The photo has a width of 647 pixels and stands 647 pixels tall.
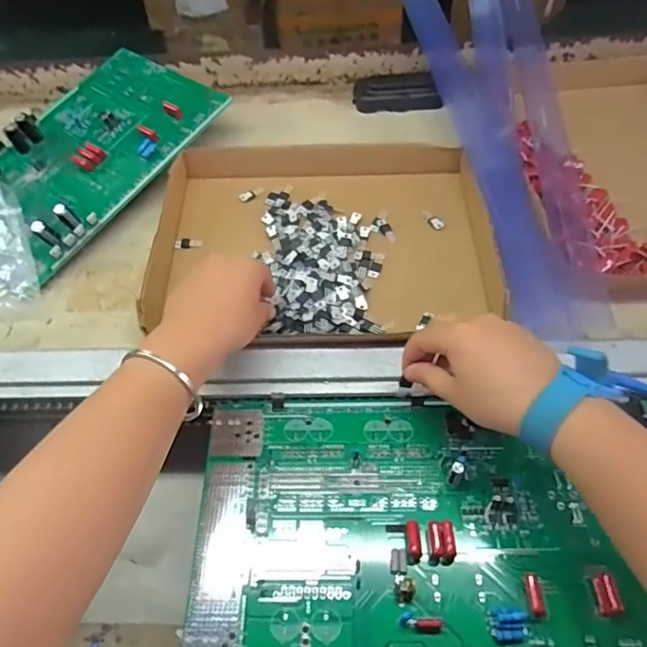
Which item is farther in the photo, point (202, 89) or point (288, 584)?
point (202, 89)

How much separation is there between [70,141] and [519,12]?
576 millimetres

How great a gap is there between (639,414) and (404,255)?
236mm

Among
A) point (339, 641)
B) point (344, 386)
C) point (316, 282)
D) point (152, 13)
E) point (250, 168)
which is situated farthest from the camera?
point (152, 13)

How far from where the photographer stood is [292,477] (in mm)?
398

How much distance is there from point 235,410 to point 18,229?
1.006 feet

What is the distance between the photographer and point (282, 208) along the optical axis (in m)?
0.570

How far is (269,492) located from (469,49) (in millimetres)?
561

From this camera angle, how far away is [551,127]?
590 mm

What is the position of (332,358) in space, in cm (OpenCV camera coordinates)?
(0.8, 2.9, 44.7)

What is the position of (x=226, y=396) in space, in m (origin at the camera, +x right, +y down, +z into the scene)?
(-0.078, 0.058, 0.432)

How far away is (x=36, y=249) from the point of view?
0.539 m

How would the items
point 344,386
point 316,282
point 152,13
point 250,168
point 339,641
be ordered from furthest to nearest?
point 152,13
point 250,168
point 316,282
point 344,386
point 339,641

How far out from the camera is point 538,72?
2.089ft

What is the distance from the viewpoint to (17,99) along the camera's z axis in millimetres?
724

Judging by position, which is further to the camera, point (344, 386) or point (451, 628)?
point (344, 386)

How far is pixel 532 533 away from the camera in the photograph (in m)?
0.370

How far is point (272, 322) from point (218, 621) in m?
0.227

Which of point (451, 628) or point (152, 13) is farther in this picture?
point (152, 13)

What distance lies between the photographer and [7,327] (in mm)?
509

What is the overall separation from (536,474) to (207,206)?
40.5 centimetres

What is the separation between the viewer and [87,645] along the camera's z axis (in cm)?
42.6

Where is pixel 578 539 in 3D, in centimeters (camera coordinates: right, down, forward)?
(16.8, 14.3, 36.7)
